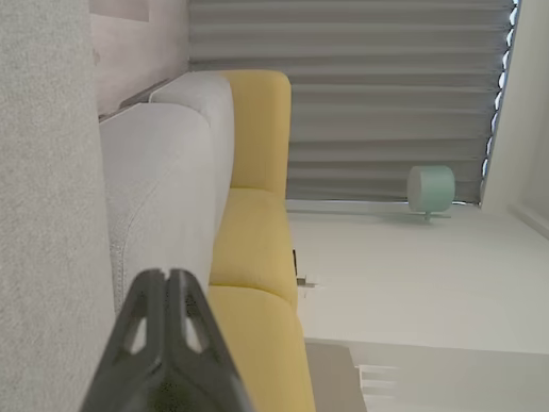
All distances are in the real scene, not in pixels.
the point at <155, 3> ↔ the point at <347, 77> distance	1.60 m.
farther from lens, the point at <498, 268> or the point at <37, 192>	The point at <498, 268>.
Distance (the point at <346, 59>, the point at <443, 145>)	0.86 m.
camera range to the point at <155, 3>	2.30 m.
